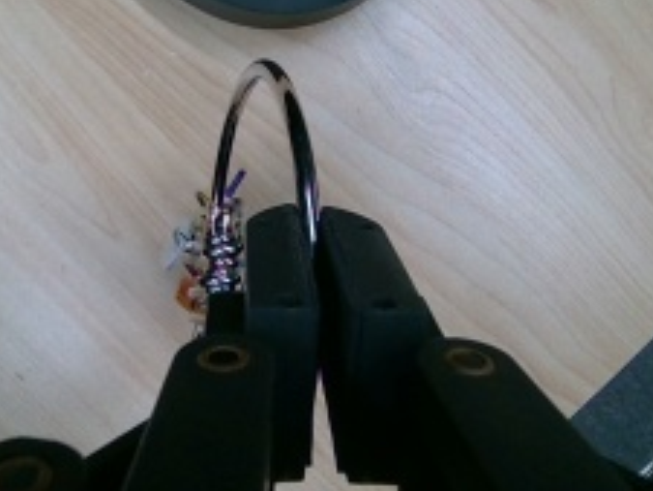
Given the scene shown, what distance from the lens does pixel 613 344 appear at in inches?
13.66

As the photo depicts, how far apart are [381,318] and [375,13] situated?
253 millimetres

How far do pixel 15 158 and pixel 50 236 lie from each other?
3.9 cm

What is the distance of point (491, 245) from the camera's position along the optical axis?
1.074 feet

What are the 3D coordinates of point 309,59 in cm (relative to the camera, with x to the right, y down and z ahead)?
(-0.9, -8.8, 29.9)

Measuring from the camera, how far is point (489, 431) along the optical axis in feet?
0.21

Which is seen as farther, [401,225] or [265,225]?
[401,225]

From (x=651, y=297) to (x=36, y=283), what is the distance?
12.26 inches

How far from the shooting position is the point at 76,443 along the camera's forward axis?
11.60 inches

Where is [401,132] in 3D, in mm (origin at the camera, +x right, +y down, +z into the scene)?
(36, -55, 312)

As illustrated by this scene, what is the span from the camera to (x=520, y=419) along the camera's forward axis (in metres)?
0.07

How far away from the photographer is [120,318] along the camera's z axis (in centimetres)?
29.3

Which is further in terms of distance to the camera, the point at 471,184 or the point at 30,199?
the point at 471,184

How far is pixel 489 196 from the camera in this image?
12.78 inches

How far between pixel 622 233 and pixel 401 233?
0.384 ft

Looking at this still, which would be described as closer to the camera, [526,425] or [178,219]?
[526,425]

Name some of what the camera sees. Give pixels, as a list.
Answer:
- ring (271, 132)

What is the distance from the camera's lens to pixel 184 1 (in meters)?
0.28
